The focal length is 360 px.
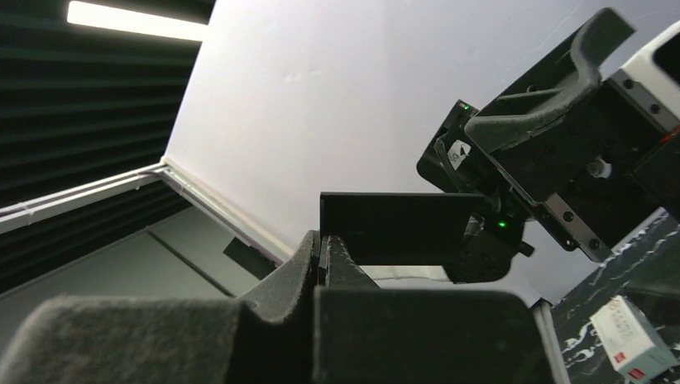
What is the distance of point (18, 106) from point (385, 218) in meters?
2.83

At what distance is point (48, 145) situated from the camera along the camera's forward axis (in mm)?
2425

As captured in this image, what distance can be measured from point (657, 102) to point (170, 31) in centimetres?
244.7

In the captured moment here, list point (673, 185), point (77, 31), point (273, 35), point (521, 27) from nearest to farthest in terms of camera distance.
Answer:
point (673, 185), point (521, 27), point (273, 35), point (77, 31)

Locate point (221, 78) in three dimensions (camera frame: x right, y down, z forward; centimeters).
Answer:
(-28.0, -26.9, 84.7)

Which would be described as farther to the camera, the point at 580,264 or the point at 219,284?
the point at 219,284

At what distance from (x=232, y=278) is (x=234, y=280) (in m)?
0.03

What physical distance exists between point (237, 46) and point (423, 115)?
0.45 m

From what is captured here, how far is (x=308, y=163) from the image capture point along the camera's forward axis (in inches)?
32.63

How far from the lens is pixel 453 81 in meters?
0.67

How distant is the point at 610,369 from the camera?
0.48 metres

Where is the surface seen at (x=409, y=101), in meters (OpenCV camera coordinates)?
(0.138, -0.178, 0.708)

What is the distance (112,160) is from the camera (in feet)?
9.47

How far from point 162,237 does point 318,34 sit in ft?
11.58

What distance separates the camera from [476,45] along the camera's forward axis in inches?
25.14

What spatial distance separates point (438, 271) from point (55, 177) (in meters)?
3.07

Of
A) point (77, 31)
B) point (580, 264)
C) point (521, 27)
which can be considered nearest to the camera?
point (521, 27)

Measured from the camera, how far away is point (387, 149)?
75.2cm

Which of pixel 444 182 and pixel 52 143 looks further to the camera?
pixel 52 143

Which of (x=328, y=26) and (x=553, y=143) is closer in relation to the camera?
(x=553, y=143)

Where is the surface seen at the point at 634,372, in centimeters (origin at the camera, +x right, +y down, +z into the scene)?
(35.9, 22.0, 43.0)

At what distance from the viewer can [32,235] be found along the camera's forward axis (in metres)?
2.86

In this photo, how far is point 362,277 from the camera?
0.09 metres
